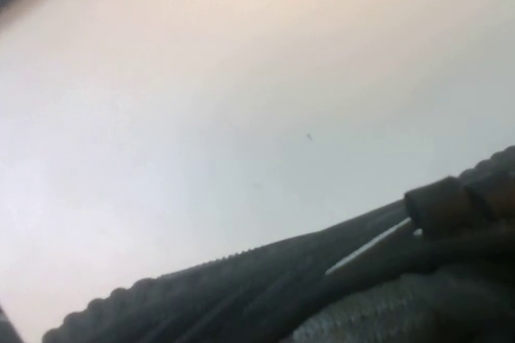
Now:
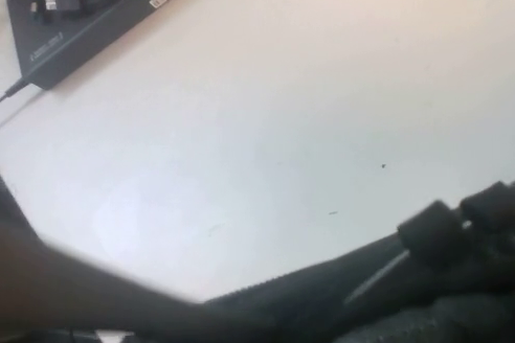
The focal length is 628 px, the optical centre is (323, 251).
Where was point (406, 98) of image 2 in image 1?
[334, 78]
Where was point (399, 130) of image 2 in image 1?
[327, 110]
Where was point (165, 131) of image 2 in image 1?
[82, 108]
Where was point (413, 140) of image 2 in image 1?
[342, 121]
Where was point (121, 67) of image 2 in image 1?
[34, 40]
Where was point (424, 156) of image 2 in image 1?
[352, 137]
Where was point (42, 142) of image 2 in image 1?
out of view
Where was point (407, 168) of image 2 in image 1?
[336, 150]
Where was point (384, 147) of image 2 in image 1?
[312, 128]
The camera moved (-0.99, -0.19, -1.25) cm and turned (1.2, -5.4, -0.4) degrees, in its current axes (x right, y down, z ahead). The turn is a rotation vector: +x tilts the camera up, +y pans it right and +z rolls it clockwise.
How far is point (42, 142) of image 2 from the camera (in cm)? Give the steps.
Match in image 1: out of view, so can't triangulate
Depth ≈ 64.5 cm
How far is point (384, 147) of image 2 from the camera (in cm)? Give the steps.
Match in image 1: (312, 128)
Lens distortion: small
Without the rotation = (312, 128) rotated by (-1.2, 5.4, 0.4) degrees = (372, 141)
Parallax in x = 372 − 384 = -12 px
Pixels from centre = 372 − 323 = 49 px
Depth = (focal length × move right − pixels from centre × move ahead) / parallax = (628 × (-0.99) − 49 × (-1.25)) / (-12) = (-621.72 − (-61.25)) / (-12) = -560.47 / (-12) = 46.7 cm
